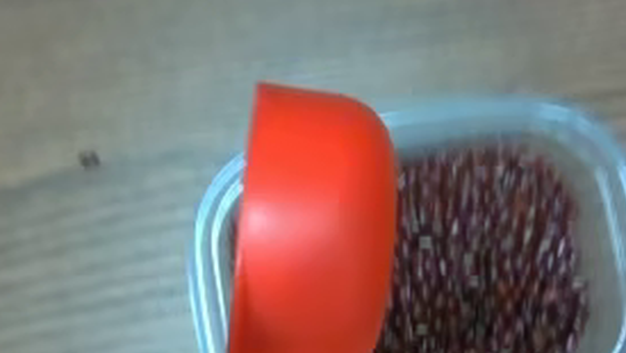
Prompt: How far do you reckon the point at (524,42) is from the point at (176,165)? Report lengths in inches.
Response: Close to 6.5 in.

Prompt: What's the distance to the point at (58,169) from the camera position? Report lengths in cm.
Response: It's 34.2 cm away.

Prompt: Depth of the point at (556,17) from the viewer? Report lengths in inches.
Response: The camera is 13.6 in from the point at (556,17).

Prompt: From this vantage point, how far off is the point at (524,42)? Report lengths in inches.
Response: Maybe 13.5 in.

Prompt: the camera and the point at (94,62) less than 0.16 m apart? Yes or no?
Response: no

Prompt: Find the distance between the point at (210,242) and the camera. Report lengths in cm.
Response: I'd say 26.3 cm.

